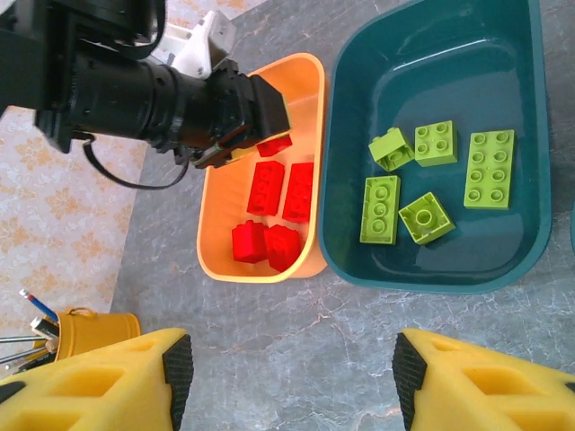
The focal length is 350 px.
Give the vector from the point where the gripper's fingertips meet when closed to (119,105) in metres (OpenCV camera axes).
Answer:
(-0.111, -0.104, 0.131)

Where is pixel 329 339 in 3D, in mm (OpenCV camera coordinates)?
(37, 125, 343)

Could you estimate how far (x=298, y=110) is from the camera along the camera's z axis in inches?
17.32

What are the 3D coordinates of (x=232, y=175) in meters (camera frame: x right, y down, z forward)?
(-0.075, -0.047, 0.445)

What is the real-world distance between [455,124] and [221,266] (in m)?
0.28

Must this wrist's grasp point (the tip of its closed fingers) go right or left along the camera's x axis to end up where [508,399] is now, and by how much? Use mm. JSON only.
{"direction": "right", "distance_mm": 36}

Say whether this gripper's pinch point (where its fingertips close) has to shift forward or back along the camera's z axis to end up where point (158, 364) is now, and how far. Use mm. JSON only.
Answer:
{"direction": "back", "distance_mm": 21}

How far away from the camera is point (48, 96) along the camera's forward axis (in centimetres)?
18.9

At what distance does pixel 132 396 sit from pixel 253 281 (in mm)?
274

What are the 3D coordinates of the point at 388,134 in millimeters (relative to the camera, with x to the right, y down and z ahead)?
(88, -71, 318)

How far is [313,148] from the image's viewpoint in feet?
1.35

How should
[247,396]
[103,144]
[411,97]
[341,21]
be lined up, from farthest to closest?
[103,144] → [341,21] → [247,396] → [411,97]

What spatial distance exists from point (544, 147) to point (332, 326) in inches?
9.11

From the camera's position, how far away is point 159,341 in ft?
0.26

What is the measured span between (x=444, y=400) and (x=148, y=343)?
0.06m

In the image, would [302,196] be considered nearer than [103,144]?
Yes

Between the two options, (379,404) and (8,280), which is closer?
(379,404)

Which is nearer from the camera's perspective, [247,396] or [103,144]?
[247,396]

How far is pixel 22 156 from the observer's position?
58.7 cm

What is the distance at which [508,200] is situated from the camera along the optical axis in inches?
10.53

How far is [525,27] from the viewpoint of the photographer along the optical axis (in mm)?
258

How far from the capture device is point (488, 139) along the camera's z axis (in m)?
0.28

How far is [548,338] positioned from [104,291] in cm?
67.6

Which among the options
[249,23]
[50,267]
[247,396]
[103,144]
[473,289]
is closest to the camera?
[473,289]

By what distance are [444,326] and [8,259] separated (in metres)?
0.65

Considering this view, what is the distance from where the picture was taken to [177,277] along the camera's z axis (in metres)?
0.52

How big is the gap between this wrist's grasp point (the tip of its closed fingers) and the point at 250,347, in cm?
33.5
